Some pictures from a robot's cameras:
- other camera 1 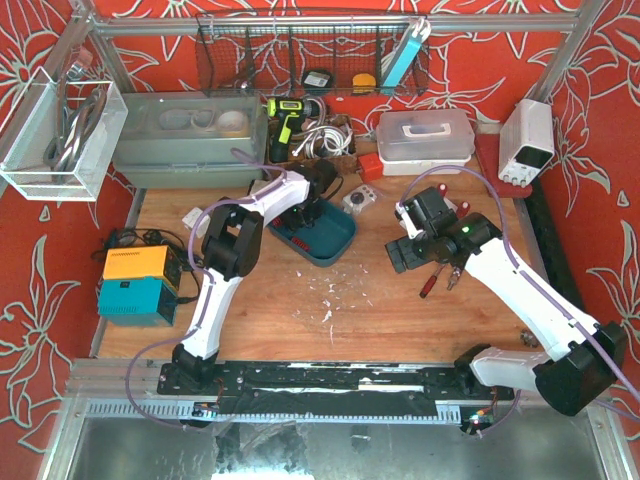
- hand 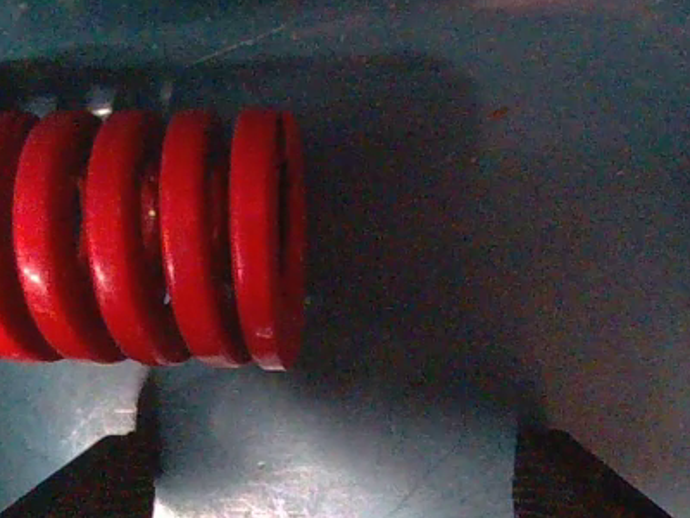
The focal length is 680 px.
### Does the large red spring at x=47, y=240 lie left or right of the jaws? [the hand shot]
left

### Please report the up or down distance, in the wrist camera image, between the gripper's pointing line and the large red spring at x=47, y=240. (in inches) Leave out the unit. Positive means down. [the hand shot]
-1.6

